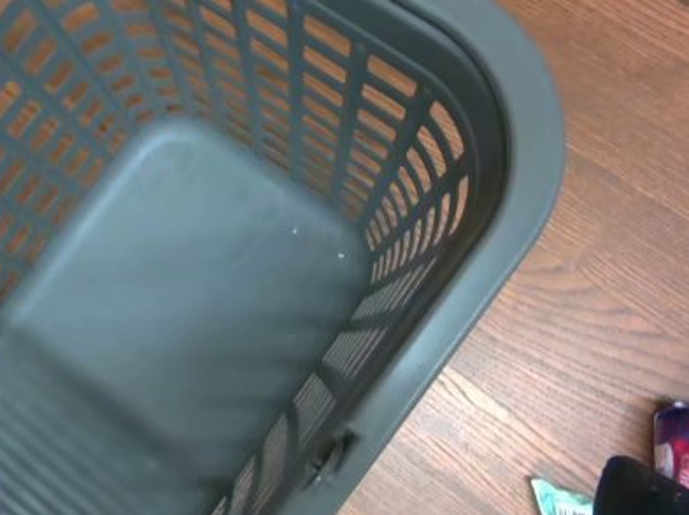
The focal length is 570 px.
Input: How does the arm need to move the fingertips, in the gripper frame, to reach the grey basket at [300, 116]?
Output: right by 1.0 cm, up by 1.3 cm, forward by 29.0 cm
